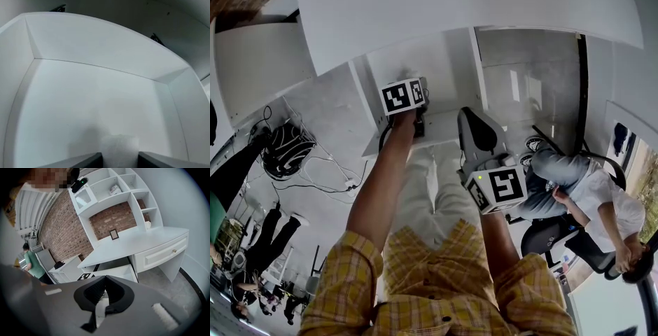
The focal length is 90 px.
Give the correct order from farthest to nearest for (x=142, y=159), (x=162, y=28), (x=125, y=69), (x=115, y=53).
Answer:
(x=162, y=28), (x=125, y=69), (x=115, y=53), (x=142, y=159)

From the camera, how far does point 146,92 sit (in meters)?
0.17

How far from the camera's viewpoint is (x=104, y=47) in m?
0.14

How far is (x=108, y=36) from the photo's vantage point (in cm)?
12.8

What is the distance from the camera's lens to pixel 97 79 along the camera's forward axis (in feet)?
0.50

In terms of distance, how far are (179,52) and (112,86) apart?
23.6 centimetres

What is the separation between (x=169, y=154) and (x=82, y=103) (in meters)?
0.18

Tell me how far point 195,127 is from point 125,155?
16.5cm

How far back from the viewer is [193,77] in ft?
0.49

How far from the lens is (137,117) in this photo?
13.3 centimetres

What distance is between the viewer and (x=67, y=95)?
12.4 centimetres

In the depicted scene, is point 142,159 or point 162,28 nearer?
point 142,159

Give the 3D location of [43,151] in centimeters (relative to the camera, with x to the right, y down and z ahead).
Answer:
(-7.5, 7.3, 7.7)

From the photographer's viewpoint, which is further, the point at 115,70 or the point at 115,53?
the point at 115,70

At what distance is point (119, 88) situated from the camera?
155mm

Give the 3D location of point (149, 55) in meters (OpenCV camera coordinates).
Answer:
(0.075, -0.053, 0.149)

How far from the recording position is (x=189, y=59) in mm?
184

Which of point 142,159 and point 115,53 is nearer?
point 142,159

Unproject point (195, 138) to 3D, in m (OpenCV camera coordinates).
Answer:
(0.177, 0.096, 0.104)

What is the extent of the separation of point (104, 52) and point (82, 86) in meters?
0.06

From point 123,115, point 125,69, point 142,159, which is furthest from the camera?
point 125,69

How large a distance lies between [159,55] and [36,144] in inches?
8.86

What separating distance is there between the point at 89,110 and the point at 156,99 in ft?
0.44
